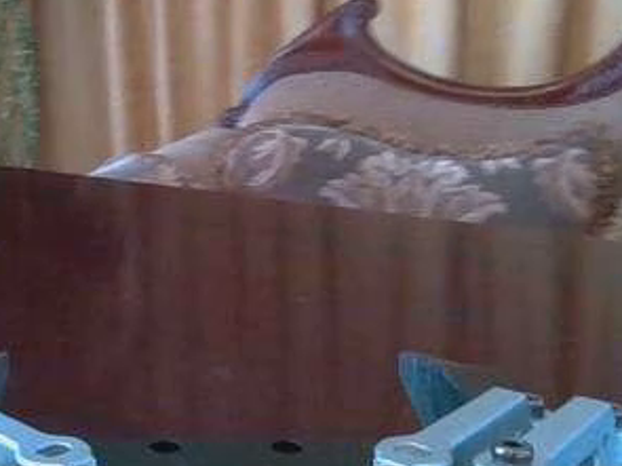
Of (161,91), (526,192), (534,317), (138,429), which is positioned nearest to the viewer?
(138,429)

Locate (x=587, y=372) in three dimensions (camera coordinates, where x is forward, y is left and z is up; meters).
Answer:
(0.375, -0.113, -0.058)

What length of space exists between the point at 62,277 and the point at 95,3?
234.5 cm

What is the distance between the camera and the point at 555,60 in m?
2.149

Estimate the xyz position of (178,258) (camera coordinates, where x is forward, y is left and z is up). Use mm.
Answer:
(504, 82, -16)

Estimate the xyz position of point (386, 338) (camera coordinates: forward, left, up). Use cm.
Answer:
(40.5, -3.4, -4.9)

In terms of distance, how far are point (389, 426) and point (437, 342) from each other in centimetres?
7.3

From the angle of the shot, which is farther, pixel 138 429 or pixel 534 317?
pixel 534 317

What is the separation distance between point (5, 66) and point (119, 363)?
1884 millimetres

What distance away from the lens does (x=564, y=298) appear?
448 millimetres

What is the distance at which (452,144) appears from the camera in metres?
1.608

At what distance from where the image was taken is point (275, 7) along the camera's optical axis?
7.909 feet

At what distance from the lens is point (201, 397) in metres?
0.354

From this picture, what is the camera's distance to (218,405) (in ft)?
1.136

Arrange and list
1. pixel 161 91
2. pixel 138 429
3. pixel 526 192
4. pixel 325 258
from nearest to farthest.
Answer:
pixel 138 429
pixel 325 258
pixel 526 192
pixel 161 91

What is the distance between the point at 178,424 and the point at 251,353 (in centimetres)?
6.7

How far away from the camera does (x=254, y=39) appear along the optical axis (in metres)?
2.461

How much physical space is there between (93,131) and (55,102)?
0.188 metres

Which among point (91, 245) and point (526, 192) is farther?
point (526, 192)

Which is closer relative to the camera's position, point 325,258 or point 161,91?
point 325,258

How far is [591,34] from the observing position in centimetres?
211.6

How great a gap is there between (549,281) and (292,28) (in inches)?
79.81

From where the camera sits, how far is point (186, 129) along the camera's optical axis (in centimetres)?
258.7
